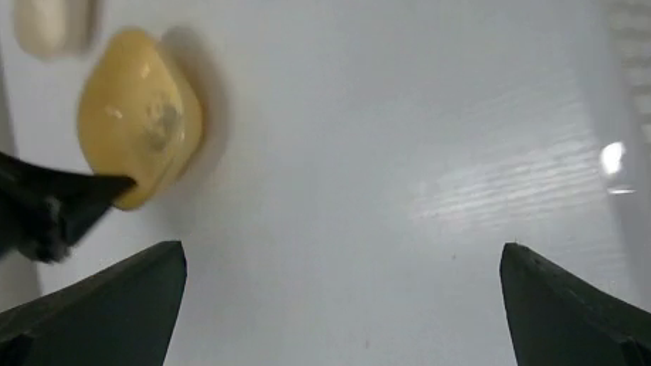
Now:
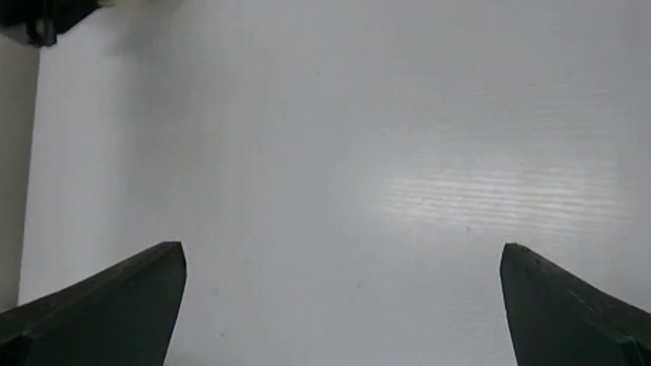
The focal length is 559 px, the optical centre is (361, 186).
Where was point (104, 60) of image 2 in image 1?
hidden
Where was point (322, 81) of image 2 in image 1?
[272, 148]
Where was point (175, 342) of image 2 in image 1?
out of view
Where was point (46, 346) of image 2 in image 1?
on the gripper
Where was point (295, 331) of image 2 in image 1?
out of view
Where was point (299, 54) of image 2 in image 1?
[245, 128]
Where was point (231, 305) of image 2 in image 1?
out of view
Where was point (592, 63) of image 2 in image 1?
[516, 45]
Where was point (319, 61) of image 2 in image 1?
[264, 129]
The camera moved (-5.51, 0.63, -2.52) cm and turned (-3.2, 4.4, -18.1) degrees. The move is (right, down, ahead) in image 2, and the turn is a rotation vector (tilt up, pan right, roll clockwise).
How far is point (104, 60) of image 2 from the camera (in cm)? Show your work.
Same point in image 1: hidden, so can't triangulate
Depth by eye ≈ 66.0 cm
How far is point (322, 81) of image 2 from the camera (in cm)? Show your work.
Same point in image 1: (272, 148)
Lens distortion: small
Without the rotation = (272, 148) rotated by (3.2, -4.4, 18.1) degrees = (249, 83)
Shift in x = 249 - 322 = -73 px
Pixels from centre = 249 - 361 = -112 px
Depth = (focal length * move right - pixels from centre * move ahead) / shift = (559 * (-5.51) - (-112) * (-2.52)) / (-73) = (-3080.09 - 282.24) / (-73) = -3362.33 / (-73) = 46.1 cm
